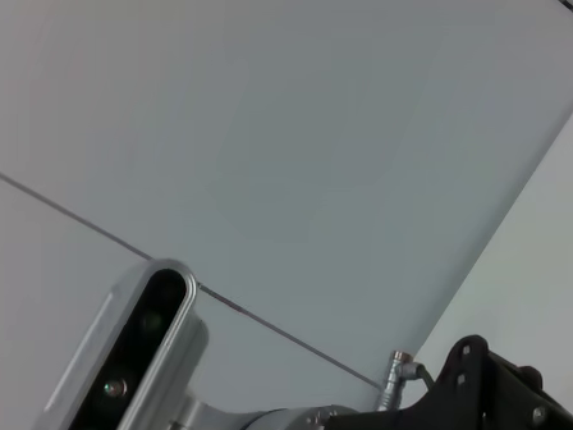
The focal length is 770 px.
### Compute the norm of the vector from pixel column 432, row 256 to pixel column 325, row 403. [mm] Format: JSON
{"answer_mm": 176}

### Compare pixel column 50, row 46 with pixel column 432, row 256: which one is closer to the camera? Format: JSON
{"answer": "pixel column 50, row 46"}

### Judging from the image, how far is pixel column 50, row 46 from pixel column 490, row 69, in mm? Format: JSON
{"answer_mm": 388}

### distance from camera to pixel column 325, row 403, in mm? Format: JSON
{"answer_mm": 745}

